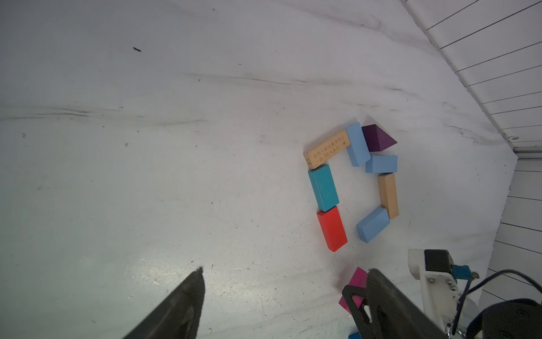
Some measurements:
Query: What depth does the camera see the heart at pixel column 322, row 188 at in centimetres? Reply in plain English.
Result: 33.2cm or so.
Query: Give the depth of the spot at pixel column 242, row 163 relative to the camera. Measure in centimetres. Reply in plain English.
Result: Roughly 28.6cm.
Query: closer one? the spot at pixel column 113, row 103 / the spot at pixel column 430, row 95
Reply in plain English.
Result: The spot at pixel column 113, row 103.
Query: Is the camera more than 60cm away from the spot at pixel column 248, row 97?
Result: No.
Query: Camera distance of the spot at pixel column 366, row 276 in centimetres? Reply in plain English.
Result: It's roughly 34.5cm from the lens.
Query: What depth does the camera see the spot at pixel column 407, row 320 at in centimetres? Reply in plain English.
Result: About 6.2cm from the camera.
